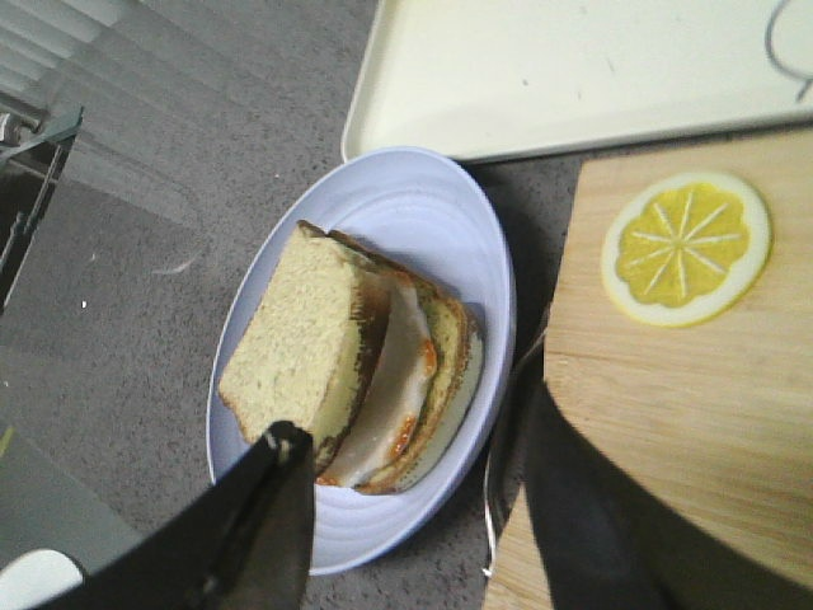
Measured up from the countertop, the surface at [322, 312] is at 64mm.
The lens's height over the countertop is 233mm.
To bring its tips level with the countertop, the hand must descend 143mm.
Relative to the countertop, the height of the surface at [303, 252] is 58mm.
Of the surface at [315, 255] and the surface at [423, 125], the surface at [315, 255] is higher.
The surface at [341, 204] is 19mm above the countertop.
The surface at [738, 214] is 20mm above the countertop.
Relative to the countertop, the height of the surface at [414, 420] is 26mm.
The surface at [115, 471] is 0mm above the countertop.
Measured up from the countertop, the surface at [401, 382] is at 29mm.
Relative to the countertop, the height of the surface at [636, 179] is 19mm.
